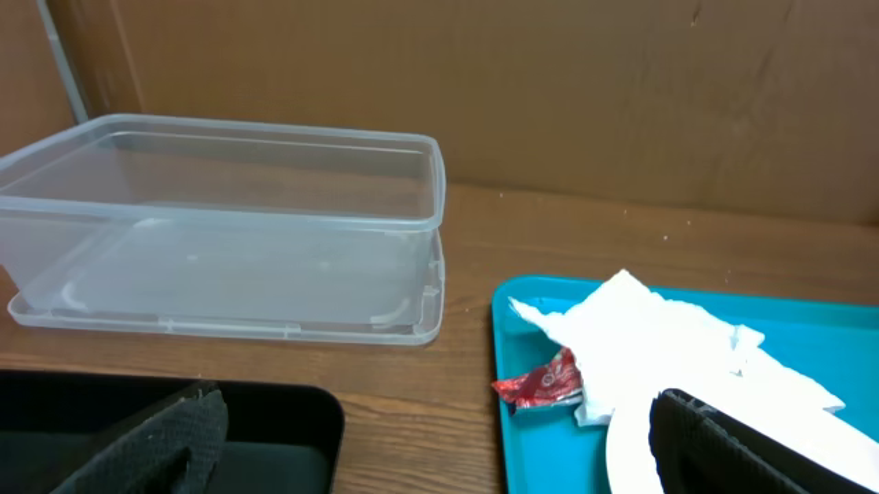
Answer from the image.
Give the straight-line distance between the teal tray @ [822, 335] and the tool tip.
[A] 446 millimeters
[B] 650 millimeters
[C] 948 millimeters
[A]
What is the depth gap between the gripper fingertips and the white napkin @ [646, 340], along the approach direction only?
[A] 305 millimeters
[B] 471 millimeters
[C] 198 millimeters
[D] 725 millimeters
[C]
For the white napkin, what's the left/right correction for the gripper?
[A] 153 millimeters right
[B] 153 millimeters left
[A]
